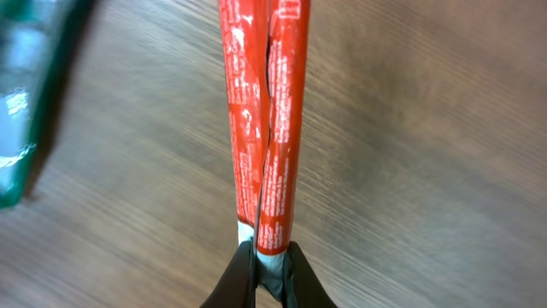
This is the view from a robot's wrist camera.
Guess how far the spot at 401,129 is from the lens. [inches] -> 6.3
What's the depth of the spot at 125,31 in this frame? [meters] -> 0.167
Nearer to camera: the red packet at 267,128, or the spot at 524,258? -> red packet at 267,128
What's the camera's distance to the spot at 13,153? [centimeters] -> 17.4
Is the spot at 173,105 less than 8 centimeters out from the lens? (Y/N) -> N.
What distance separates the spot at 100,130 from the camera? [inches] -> 7.0
